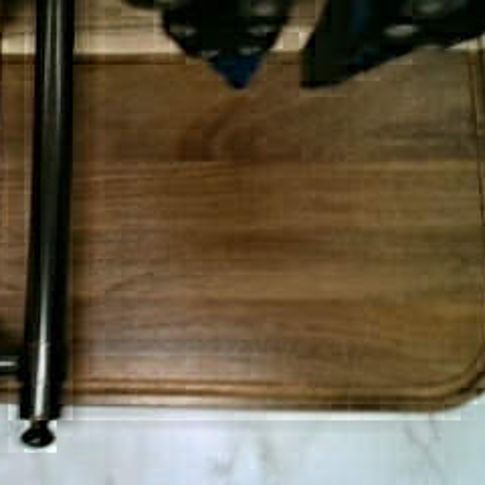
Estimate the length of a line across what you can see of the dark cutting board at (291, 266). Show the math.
True span ≈ 21.8 cm
Edge pixels: (291, 57), (291, 407)
Apparent span = 407 - 57 = 350 px
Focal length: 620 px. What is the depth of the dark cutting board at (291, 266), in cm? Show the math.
Depth = focal length × true span / apparent span = 620 × 21.8 / 350 = 38.6 cm
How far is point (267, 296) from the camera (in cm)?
37.5
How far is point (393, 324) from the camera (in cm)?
37.0
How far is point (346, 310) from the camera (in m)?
0.37
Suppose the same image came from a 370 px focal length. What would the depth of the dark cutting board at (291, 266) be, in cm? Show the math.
Depth = focal length × true span / apparent span = 370 × 21.8 / 350 = 23.0 cm
